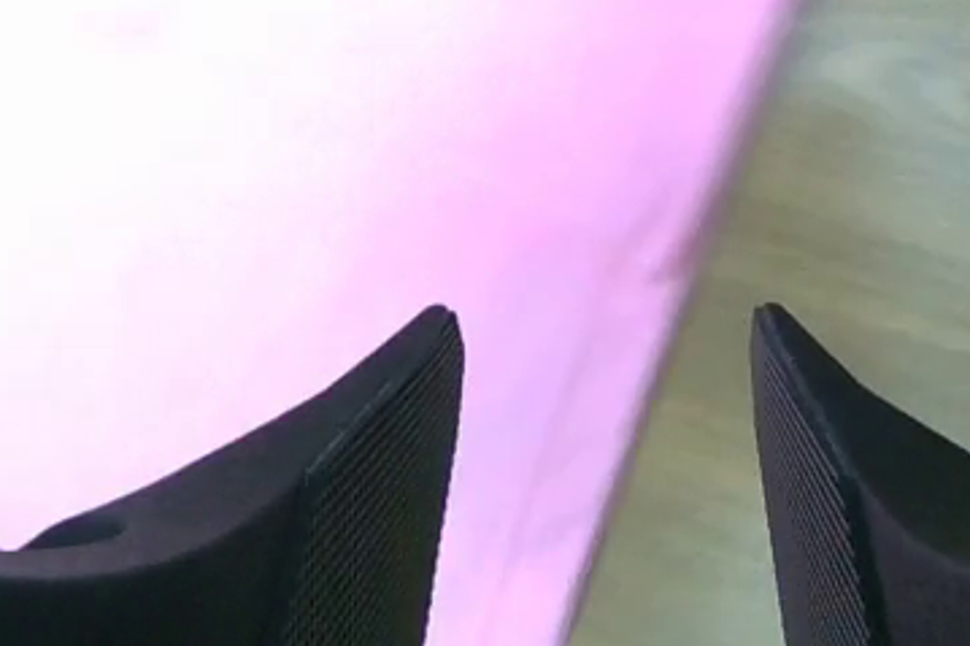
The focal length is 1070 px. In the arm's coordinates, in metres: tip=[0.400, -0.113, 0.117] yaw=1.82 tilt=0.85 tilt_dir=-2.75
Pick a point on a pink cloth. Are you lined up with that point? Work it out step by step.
Pink cloth: at (182, 77)
Spot straight below the gripper: (694, 257)
Offset right in the image ≈ -0.128 m
Offset up in the image ≈ 0.046 m
Image right, in the arm's axes = (cos(yaw), sin(yaw)) = (cos(1.82), sin(1.82)) = (-0.247, 0.969)
Image up, in the arm's axes = (-sin(yaw), cos(yaw)) = (-0.969, -0.247)
Move = offset right · image right + offset up · image up = -0.128 · (-0.247, 0.969) + 0.046 · (-0.969, -0.247) = (-0.013, -0.135) m
Goal = tip + move = (0.400, -0.113) + (-0.013, -0.135) = (0.387, -0.248) m
Length of the move = √((-0.013)² + (-0.135)²) = 0.136 m
Lined up (within 0.02 m)? 0.136 ≥ 0.02, so no
